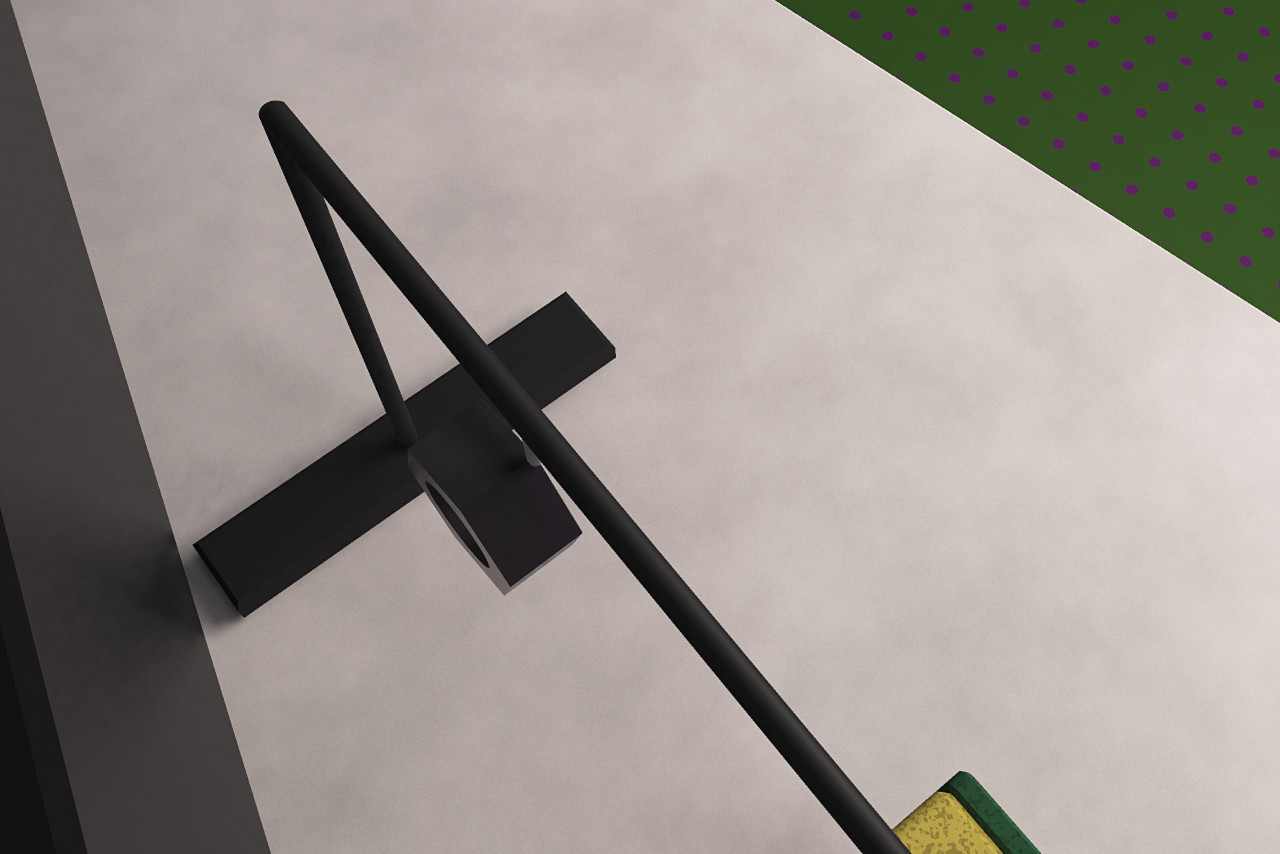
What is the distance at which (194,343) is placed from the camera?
1.700 feet

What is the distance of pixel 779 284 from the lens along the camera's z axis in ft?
1.72

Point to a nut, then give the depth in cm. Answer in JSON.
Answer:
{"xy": [493, 496], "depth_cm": 30.0}

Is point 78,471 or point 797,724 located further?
point 78,471

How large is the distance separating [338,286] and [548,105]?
0.675ft

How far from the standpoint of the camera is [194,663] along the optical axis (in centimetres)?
44.0

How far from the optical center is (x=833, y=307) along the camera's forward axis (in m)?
0.52

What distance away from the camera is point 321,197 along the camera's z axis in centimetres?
34.8

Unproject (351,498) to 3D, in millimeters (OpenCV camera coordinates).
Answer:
(-100, 25, 479)

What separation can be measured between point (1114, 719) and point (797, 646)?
10.6 centimetres

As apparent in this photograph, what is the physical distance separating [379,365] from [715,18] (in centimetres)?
24.1

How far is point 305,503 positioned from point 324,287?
0.307 feet

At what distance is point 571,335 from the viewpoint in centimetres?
50.4

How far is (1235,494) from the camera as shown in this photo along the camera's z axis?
19.21 inches

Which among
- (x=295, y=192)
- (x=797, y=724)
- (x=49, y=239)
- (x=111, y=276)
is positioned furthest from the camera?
(x=111, y=276)

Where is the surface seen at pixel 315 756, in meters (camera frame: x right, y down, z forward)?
(-0.106, 0.108, 0.455)

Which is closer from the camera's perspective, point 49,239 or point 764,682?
point 764,682

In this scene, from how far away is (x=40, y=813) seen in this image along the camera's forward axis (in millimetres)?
445
